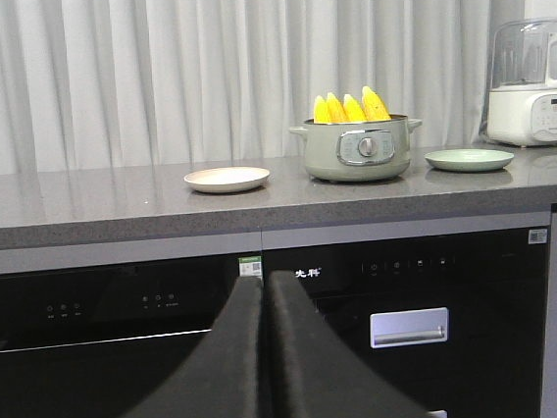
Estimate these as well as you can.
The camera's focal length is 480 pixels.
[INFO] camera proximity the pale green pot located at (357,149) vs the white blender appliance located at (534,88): pale green pot
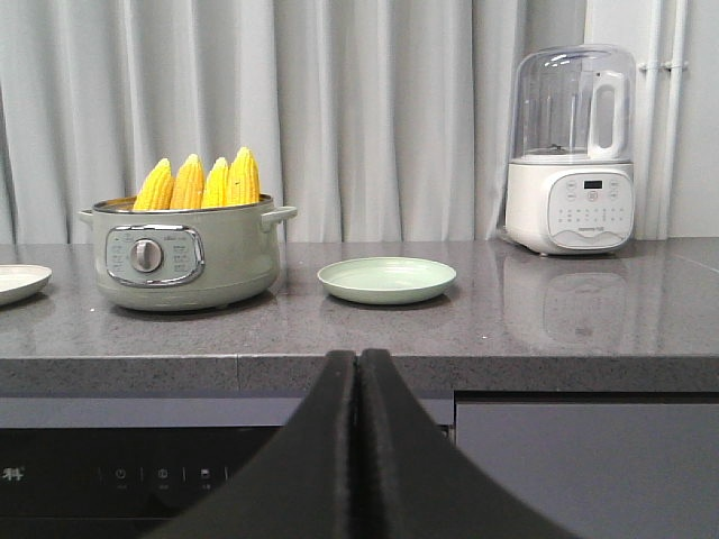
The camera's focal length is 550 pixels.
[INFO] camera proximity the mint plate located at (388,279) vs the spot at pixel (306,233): mint plate located at (388,279)
